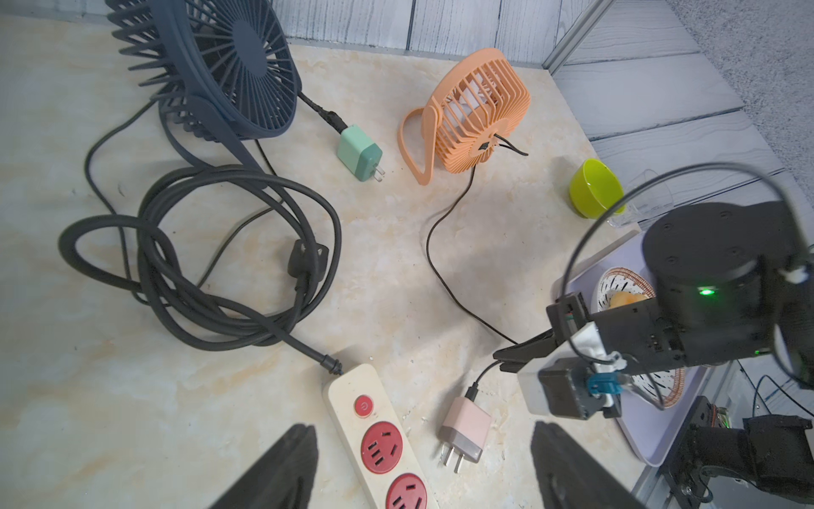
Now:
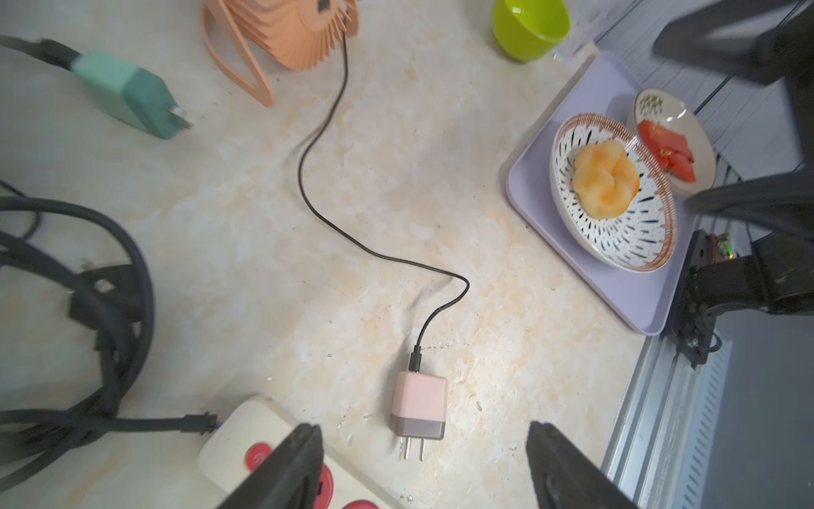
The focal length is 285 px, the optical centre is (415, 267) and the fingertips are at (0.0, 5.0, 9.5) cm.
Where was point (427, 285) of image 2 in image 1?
[487, 342]
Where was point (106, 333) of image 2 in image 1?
[306, 280]
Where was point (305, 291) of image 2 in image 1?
[409, 308]
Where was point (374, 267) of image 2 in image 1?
[456, 313]
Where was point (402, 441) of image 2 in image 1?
[443, 452]
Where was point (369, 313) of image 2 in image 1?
[444, 343]
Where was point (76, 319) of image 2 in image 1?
[282, 264]
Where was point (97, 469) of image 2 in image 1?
[254, 367]
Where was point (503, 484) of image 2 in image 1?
out of view
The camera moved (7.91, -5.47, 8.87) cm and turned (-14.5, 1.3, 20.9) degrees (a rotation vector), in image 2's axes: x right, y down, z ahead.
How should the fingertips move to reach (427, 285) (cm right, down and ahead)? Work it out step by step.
Same point in image 1: (487, 342)
Lens distortion: small
With the camera's turn undone = (487, 342) rotated by (14.5, -1.3, -20.9) degrees = (487, 241)
Parallax in x = 487 - 427 = 60 px
Pixels from centre = 487 - 415 = 72 px
Depth = (focal length * move right - pixels from centre * move ahead) / parallax = (285 * 7.91 - 72 * 8.87) / 60 = (2254.35 - 638.64) / 60 = 1615.71 / 60 = 26.9 cm
Right of the camera = (x - centre x) * depth / focal length = (427 - 415) * 26.9 / 285 = 1.1 cm
Down from the camera = (y - centre y) * depth / focal length = (285 - 267) * 26.9 / 285 = 1.7 cm
From the fingertips = (right, down, depth) - fingertips = (1.1, 1.7, 26.9) - (0.0, 5.0, 9.5) = (1.1, -3.3, 17.4) cm
Would the fingertips close on that exact spot? no
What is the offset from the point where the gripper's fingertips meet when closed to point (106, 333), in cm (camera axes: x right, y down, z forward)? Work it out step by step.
Same point in image 1: (306, 280)
Lens distortion: small
With the camera's turn undone = (306, 280) rotated by (14.5, -1.3, -20.9) degrees = (297, 249)
Parallax in x = 297 - 106 = 191 px
Pixels from centre = 297 - 415 = -118 px
Depth = (focal length * move right - pixels from centre * move ahead) / parallax = (285 * 7.91 - (-118) * 8.87) / 191 = (2254.35 - (-1046.66)) / 191 = 3301.01 / 191 = 17.3 cm
Right of the camera: about -18.8 cm
Down from the camera: about 3.7 cm
From the fingertips = (right, down, depth) - fingertips = (-18.8, 3.7, 17.3) - (0.0, 5.0, 9.5) = (-18.8, -1.3, 7.8) cm
Would the fingertips close on that exact spot? no
